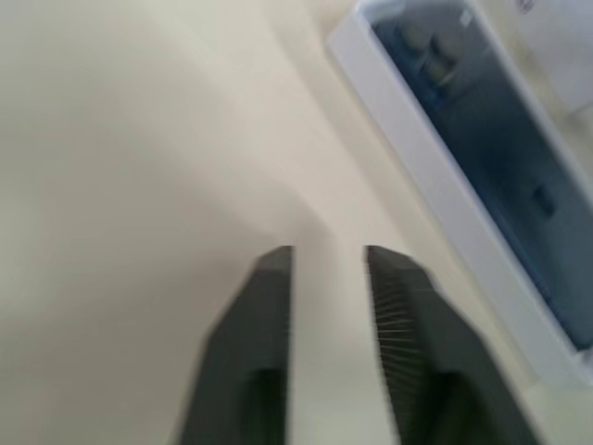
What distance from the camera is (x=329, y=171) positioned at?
0.425 feet

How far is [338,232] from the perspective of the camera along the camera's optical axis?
0.124 meters

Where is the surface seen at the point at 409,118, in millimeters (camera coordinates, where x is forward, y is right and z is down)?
(131, 40, -38)

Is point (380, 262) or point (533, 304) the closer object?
point (380, 262)

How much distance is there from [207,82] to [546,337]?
0.151m

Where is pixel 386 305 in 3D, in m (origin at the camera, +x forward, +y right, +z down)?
(0.083, 0.020, 0.018)

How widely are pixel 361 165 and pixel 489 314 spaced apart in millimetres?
77

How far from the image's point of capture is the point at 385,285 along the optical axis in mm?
83

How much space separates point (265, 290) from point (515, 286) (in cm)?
10.6

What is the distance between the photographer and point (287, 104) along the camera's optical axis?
0.129 metres

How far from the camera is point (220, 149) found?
11.2cm

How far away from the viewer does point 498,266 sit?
0.442 feet

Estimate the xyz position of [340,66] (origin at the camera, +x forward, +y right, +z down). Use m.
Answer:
(0.142, 0.017, -0.062)

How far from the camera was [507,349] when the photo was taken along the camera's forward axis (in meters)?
0.142

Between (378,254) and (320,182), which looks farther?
(320,182)

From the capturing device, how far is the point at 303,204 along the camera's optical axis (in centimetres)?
12.0

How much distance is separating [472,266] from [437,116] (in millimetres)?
59

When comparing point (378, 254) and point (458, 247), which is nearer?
point (378, 254)

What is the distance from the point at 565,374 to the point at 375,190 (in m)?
0.101

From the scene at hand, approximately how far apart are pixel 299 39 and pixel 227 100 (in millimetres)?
45

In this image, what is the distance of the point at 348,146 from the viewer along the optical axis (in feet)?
0.450
